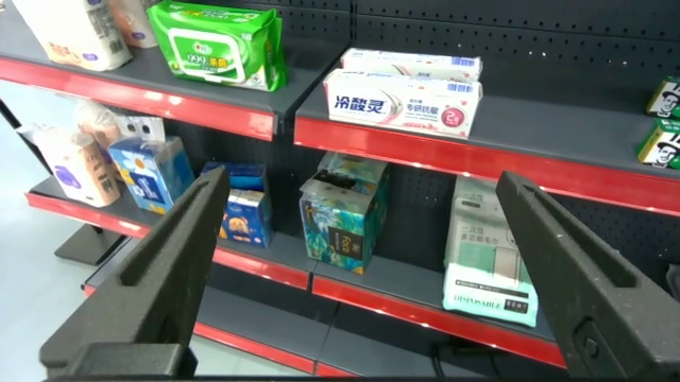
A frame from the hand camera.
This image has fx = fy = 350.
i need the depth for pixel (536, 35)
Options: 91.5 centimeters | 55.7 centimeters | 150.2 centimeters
55.7 centimeters
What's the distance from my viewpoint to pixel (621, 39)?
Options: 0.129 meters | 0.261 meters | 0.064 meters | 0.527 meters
0.527 meters
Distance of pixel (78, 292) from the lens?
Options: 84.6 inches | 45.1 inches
45.1 inches
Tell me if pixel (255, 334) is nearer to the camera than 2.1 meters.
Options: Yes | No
Yes
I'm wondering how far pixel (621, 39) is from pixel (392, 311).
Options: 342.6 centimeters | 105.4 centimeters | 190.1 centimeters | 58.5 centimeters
58.5 centimeters
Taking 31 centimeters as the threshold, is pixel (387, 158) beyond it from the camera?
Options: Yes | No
Yes
